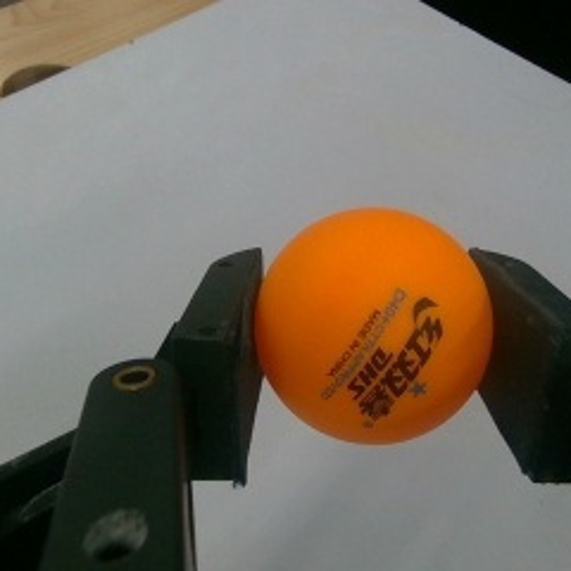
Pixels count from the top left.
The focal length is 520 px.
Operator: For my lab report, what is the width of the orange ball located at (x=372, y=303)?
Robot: 0.041 m
